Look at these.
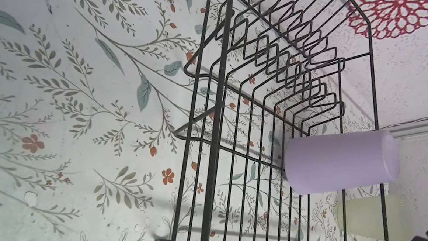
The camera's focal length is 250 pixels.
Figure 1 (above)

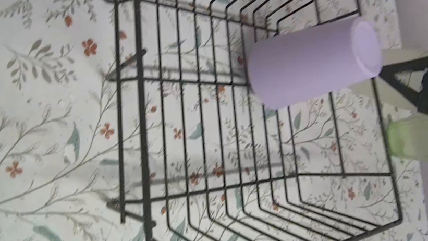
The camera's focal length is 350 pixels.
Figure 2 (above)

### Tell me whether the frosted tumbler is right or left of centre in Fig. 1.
right

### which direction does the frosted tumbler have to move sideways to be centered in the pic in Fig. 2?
left

